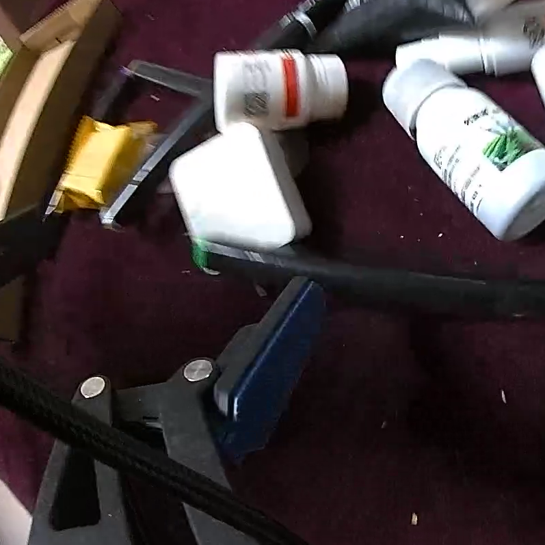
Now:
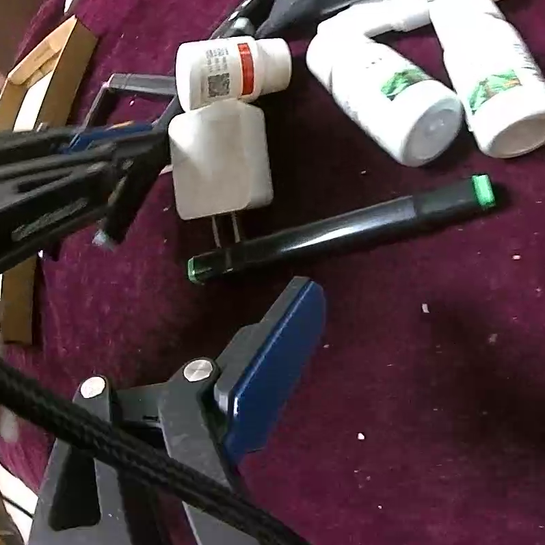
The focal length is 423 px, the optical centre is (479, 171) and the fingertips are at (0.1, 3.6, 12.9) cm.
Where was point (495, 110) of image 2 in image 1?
out of view
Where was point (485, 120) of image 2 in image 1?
out of view
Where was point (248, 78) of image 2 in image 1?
[293, 100]
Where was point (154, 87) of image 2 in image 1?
[181, 84]
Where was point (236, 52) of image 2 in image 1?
[279, 69]
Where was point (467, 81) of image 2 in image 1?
out of view
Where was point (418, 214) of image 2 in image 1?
[513, 306]
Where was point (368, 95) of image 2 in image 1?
[468, 156]
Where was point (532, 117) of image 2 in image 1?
out of view
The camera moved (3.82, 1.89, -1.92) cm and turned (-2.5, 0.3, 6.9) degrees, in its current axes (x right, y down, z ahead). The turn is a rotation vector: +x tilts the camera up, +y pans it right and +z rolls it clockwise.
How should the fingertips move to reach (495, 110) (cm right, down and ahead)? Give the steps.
Same point in image 1: out of view, so can't triangulate
Depth ≈ 15.5 cm
Right of the camera = (x − centre x) × depth ÷ focal length = (495 − 479) × 15.5 ÷ 423 = 0.6 cm
Down from the camera = (y − centre y) × depth ÷ focal length = (110 − 171) × 15.5 ÷ 423 = -2.2 cm
From the fingertips = (right, down, depth) − fingertips = (0.6, -2.2, 15.5) − (0.1, 3.6, 12.9) = (0.5, -5.8, 2.6) cm
Between the fingers? no
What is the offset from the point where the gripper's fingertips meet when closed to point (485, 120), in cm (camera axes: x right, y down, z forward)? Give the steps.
Same point in image 1: out of view, so can't triangulate
Depth ≈ 15.7 cm
Right of the camera = (x − centre x) × depth ÷ focal length = (485 − 479) × 15.7 ÷ 423 = 0.2 cm
Down from the camera = (y − centre y) × depth ÷ focal length = (120 − 171) × 15.7 ÷ 423 = -1.9 cm
From the fingertips = (right, down, depth) − fingertips = (0.2, -1.9, 15.7) − (0.1, 3.6, 12.9) = (0.1, -5.5, 2.8) cm
Between the fingers? no
